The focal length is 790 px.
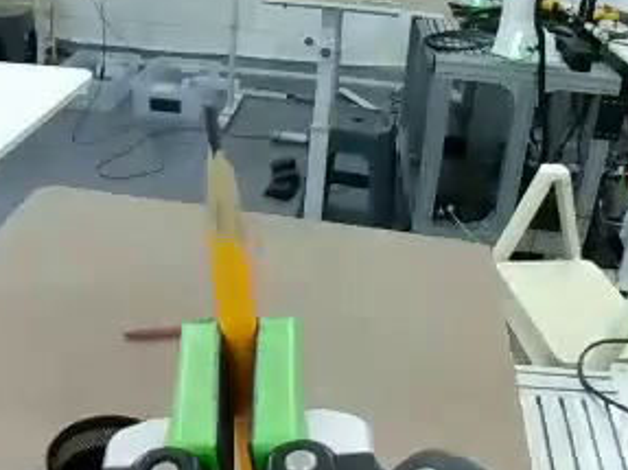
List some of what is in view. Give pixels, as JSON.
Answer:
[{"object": "pencil", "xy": [230, 285]}]

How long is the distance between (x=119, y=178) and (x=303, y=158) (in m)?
0.79

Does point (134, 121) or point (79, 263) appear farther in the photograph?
point (134, 121)

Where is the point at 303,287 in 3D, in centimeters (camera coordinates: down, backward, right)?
(5.8, -87.7, -1.1)

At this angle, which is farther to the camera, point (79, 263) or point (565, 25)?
point (565, 25)

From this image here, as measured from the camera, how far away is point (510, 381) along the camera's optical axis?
30.01 inches

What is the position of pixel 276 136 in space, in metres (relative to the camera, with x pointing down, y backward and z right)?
(-0.451, -3.630, -0.168)

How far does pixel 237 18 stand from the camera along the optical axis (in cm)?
372.9

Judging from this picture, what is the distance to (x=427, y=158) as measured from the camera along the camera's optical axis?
248.4 centimetres

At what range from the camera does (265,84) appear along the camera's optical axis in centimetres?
422.6

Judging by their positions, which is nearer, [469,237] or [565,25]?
[469,237]

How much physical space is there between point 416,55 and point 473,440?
2.44 meters

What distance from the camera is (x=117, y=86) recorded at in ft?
12.53

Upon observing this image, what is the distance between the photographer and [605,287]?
4.362 feet

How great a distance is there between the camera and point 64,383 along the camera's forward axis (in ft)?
2.27

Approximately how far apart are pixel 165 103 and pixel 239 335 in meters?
3.72

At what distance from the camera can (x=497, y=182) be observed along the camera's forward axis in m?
2.83

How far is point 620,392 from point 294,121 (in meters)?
3.01
